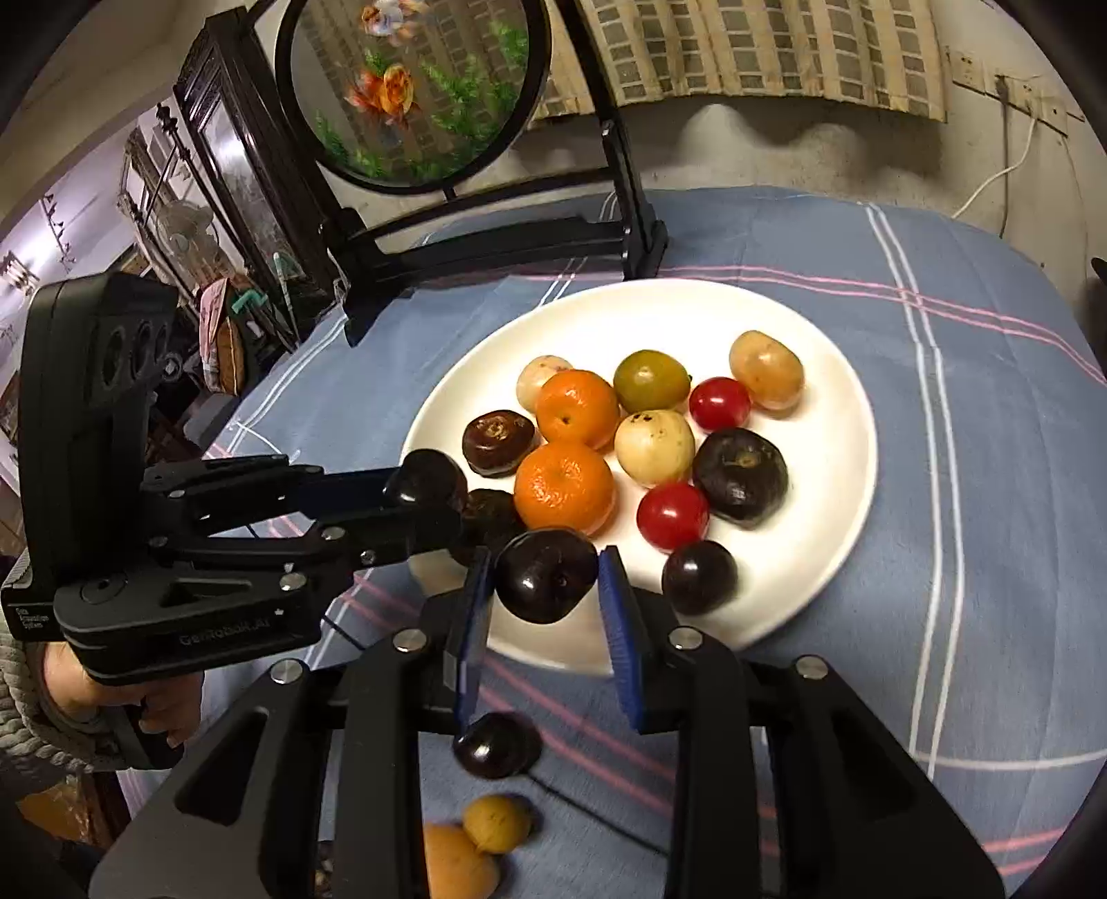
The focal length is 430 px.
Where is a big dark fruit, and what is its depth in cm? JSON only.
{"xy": [547, 569], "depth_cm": 11.8}
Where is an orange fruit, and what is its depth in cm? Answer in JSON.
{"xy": [562, 485], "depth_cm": 18.4}
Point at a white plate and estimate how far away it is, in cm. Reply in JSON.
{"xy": [690, 319], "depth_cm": 26.1}
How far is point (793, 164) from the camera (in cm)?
63.4
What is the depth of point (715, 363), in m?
0.244
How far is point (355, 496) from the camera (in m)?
0.165
